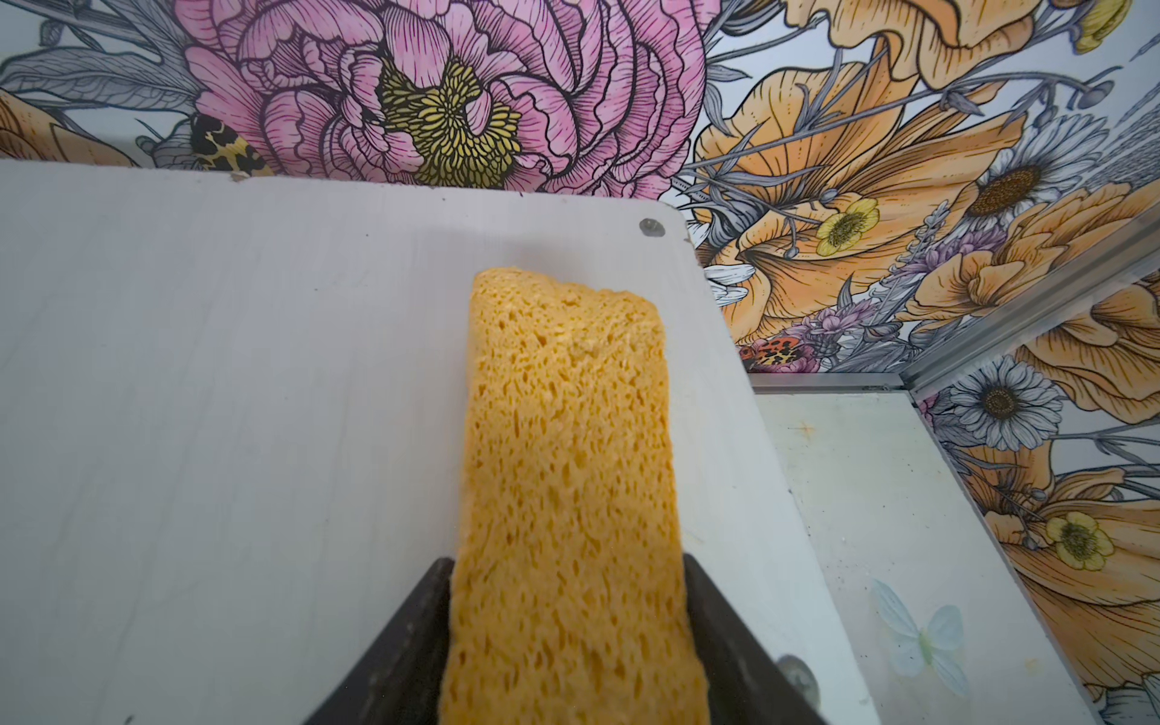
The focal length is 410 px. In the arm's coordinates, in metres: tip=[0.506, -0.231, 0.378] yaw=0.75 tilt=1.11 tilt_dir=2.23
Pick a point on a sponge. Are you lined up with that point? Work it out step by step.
Sponge: at (574, 454)
Spot straight below the gripper: (553, 594)
Error right in the image ≈ 0.001 m
Error up in the image ≈ 0.023 m
Image right, in the arm's axes = (cos(yaw), sin(yaw)) = (cos(0.75), sin(0.75)) = (0.732, 0.682)
Image up, in the arm's axes = (-sin(yaw), cos(yaw)) = (-0.682, 0.732)
Move = error right × image right + error up × image up = 0.001 × (0.732, 0.682) + 0.023 × (-0.682, 0.732) = (-0.015, 0.018) m
New position = tip + move = (0.506, -0.231) + (-0.015, 0.018) = (0.491, -0.213) m
Distance to move = √((-0.015)² + 0.018²) = 0.023 m
Lined up (within 0.02 m)? 0.023 ≥ 0.02, so no
